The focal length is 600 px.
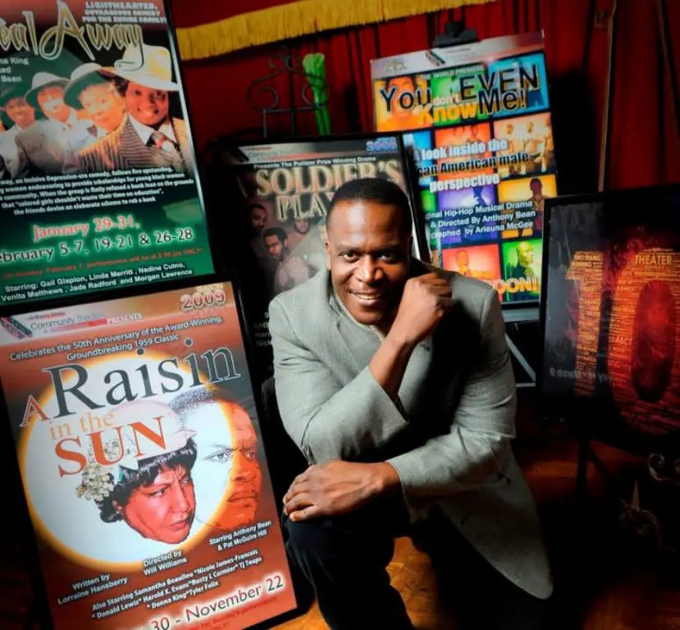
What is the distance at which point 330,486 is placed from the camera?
1.26m

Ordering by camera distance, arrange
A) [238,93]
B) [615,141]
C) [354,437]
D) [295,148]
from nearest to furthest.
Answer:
1. [354,437]
2. [295,148]
3. [615,141]
4. [238,93]

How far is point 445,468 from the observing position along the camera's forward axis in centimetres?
128

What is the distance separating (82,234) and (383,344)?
3.28 ft

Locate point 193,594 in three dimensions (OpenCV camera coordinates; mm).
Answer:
(-372, 709, 1511)

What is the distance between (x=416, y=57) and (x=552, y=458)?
1809 mm

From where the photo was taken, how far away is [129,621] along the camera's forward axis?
1.45 m

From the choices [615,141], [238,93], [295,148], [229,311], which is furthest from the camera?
[238,93]

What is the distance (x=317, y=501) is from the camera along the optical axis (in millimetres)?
1271

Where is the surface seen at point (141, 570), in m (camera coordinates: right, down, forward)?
(-0.49, 0.63, 1.46)

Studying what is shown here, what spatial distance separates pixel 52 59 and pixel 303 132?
171cm

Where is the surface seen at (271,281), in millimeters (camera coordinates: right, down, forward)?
(-259, -125, 2234)

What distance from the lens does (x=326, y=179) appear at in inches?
91.8

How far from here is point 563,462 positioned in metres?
2.52

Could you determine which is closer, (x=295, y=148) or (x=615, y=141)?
(x=295, y=148)

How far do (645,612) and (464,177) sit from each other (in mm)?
1670

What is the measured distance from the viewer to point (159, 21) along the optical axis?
1796 millimetres

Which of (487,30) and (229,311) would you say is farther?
(487,30)

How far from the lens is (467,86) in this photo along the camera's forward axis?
2.48 metres

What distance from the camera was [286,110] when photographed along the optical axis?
258 centimetres

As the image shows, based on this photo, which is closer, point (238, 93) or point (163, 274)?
point (163, 274)

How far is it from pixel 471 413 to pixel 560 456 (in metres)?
1.43

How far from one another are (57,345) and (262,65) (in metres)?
2.39
